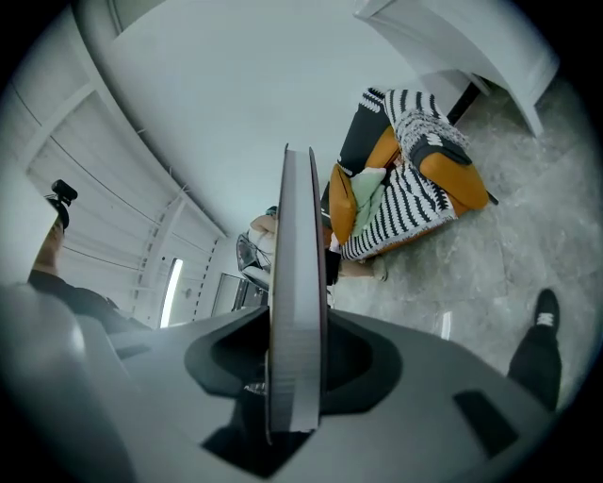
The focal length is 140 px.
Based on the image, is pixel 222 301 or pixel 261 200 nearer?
pixel 261 200

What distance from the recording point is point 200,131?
37.28 inches

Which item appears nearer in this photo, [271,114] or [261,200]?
[271,114]

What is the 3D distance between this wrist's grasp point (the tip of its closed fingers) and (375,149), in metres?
0.976

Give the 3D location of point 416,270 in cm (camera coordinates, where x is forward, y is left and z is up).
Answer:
(79.5, -83.8, -19.2)

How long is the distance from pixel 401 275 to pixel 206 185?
2.469 m

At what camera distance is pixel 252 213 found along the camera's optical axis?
227.4 centimetres

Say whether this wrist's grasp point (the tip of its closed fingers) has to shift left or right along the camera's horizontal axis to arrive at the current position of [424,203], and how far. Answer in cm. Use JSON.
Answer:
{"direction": "right", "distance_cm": 53.4}

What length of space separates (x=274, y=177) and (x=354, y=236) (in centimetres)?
100.1

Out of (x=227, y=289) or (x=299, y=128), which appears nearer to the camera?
(x=299, y=128)

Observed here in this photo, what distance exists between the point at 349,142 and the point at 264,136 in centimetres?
65.8

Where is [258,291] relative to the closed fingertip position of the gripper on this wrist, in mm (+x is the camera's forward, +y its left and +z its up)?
(3624, 1003, -1283)

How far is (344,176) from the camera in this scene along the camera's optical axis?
0.948m

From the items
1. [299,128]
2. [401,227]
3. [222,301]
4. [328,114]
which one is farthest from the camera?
[222,301]

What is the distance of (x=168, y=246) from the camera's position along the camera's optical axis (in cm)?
194.9

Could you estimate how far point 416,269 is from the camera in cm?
79.6

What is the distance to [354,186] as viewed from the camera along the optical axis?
824mm

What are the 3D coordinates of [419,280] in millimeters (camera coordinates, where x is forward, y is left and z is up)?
(751, -828, -254)

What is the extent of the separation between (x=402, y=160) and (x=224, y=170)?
1650mm

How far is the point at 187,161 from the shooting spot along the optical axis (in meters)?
1.323

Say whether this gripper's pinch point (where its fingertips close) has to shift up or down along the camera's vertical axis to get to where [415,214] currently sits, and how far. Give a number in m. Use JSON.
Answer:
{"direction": "up", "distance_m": 0.176}

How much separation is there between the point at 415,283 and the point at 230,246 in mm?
3959

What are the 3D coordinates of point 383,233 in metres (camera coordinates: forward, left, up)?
(0.747, -0.515, 0.052)

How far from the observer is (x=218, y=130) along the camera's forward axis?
94.4cm

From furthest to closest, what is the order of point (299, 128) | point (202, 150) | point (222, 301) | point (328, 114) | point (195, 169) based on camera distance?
point (222, 301) > point (195, 169) > point (202, 150) > point (299, 128) > point (328, 114)

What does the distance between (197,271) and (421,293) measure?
3.924 meters

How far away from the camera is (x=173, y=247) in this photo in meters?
2.097
